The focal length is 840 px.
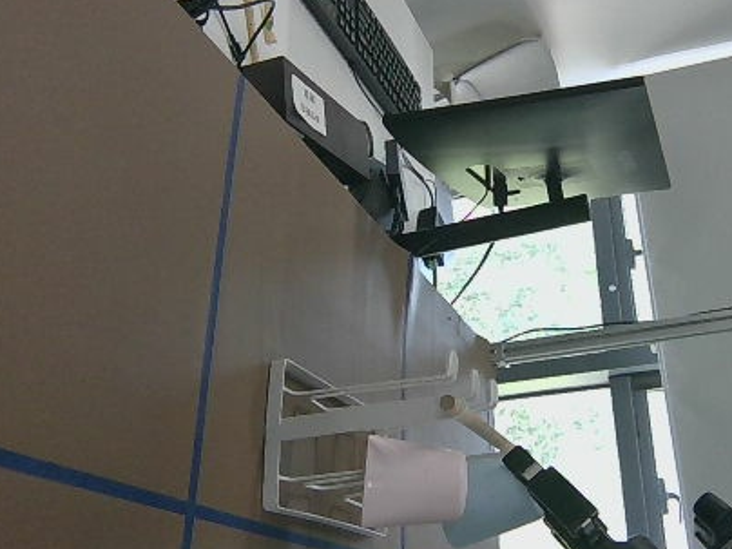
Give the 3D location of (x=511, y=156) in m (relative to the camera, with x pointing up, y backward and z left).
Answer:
(0.160, -1.134, -0.198)

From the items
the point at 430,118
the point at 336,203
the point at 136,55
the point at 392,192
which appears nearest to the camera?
the point at 136,55

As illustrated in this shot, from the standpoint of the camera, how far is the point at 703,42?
2559 mm

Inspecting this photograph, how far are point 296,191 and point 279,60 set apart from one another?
7.52 inches

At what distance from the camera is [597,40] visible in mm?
2575

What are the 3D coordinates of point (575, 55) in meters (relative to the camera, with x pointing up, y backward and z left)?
(0.699, -2.642, -0.665)

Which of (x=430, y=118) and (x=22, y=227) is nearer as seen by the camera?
(x=22, y=227)

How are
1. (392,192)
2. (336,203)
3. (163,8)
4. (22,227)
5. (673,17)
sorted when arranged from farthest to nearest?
(673,17) → (392,192) → (336,203) → (163,8) → (22,227)

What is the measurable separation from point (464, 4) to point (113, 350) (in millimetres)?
2091

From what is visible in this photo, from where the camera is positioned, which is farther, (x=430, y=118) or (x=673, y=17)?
(x=673, y=17)

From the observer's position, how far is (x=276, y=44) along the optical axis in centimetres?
111.1

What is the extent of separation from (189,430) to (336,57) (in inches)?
31.41

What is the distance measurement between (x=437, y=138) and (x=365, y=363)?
0.315 m

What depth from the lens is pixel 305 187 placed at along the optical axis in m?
0.884

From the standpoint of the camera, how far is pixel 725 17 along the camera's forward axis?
245.1 cm

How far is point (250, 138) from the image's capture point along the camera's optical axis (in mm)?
797

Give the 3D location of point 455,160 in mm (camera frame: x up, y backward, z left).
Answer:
(156, -1149, -123)

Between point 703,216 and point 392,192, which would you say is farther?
point 703,216

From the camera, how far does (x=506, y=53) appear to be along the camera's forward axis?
7.833 feet

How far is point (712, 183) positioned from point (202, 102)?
87.08 inches

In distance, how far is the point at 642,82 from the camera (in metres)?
0.925

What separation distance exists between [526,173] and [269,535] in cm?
68.7

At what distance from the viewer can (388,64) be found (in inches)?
57.02
